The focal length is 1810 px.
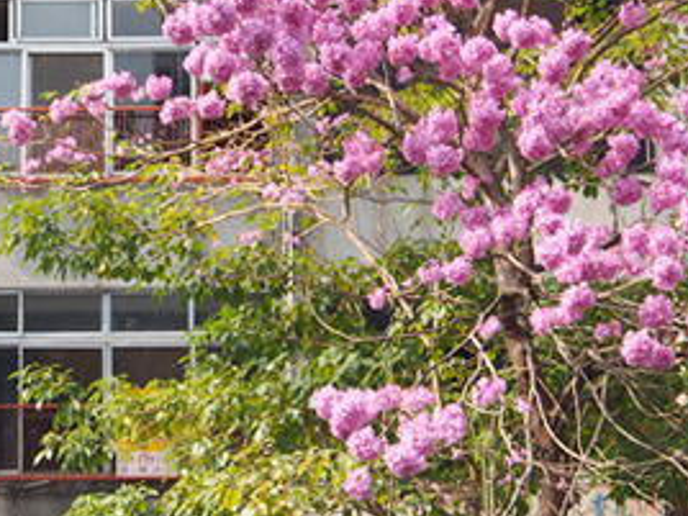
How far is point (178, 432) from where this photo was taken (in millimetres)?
10028

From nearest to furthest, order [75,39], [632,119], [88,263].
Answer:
1. [632,119]
2. [88,263]
3. [75,39]

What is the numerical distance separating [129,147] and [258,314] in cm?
118

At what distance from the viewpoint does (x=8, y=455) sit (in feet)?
50.9

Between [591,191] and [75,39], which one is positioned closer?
[591,191]

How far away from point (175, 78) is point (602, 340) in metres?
8.13

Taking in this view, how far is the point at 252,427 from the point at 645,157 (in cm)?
784

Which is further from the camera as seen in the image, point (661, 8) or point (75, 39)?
point (75, 39)

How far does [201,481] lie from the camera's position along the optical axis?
366 inches

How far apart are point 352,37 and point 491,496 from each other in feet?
7.92

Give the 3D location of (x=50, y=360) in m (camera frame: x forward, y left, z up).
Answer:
(15.69, 2.57, -0.89)

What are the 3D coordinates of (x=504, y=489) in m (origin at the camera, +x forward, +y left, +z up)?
(9.25, -0.82, -1.18)

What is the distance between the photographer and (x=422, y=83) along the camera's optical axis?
33.5 feet

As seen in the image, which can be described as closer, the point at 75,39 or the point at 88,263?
the point at 88,263

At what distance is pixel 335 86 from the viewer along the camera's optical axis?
989 centimetres

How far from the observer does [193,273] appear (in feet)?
33.5

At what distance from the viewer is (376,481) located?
350 inches

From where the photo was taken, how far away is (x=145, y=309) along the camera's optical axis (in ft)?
51.8

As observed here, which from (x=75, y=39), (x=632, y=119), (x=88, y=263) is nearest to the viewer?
(x=632, y=119)

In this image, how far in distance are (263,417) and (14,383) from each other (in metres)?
6.61

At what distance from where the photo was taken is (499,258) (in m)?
8.93

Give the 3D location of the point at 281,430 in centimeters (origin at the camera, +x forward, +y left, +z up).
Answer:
(947, 33, -90)

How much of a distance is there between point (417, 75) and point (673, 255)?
204cm
